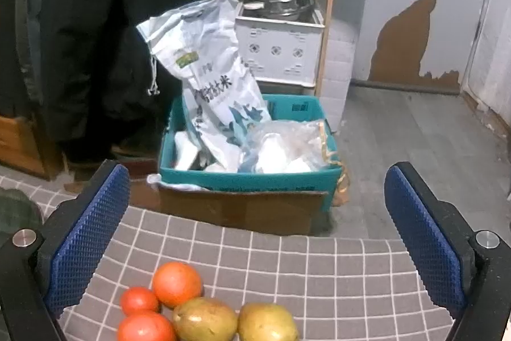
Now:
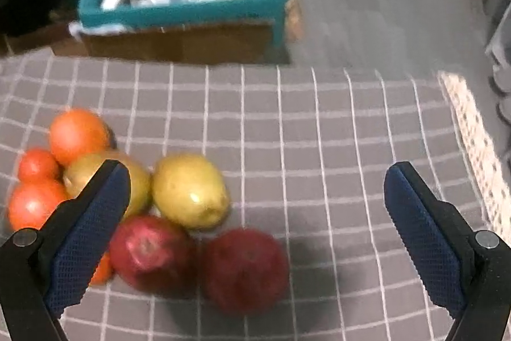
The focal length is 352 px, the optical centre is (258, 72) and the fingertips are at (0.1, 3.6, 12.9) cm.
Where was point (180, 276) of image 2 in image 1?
out of view
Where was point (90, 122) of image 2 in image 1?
[190, 273]
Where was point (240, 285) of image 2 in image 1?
out of view
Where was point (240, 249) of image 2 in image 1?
out of view
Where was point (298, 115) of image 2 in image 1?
[349, 277]
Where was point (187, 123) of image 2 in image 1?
[262, 279]
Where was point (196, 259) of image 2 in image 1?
out of view
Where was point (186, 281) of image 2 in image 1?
out of view
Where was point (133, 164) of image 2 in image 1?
[225, 308]
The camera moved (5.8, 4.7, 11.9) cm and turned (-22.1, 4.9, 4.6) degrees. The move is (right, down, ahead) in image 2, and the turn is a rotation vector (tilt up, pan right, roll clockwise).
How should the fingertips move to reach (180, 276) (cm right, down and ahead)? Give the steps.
Match in image 1: out of view, so can't triangulate
Estimated depth ≈ 22.9 cm
Right of the camera ≈ -5.9 cm
Down from the camera ≈ 15.4 cm
From the fingertips = (right, down, depth) - fingertips = (-5.9, 15.4, 22.9) - (0.1, 3.6, 12.9) = (-6.0, 11.8, 10.0) cm
If I closed now, would that point be between the fingertips? no
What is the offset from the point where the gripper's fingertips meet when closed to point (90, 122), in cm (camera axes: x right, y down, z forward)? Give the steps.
Match in image 1: (190, 273)
Lens distortion: too large to triangulate
Estimated depth ≈ 30.3 cm
Right of the camera ≈ -15.8 cm
Down from the camera ≈ 4.7 cm
From the fingertips = (right, down, depth) - fingertips = (-15.8, 4.7, 30.3) - (0.1, 3.6, 12.9) = (-15.9, 1.1, 17.4) cm
If I closed now, would that point be between the fingertips? no
